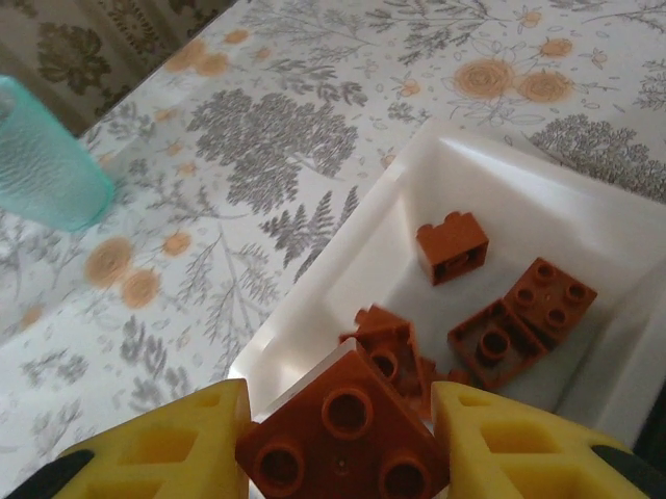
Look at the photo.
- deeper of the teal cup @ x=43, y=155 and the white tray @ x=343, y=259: the teal cup
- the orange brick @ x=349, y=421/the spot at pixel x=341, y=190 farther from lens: the spot at pixel x=341, y=190
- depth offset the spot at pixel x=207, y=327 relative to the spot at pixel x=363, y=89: -6.0cm
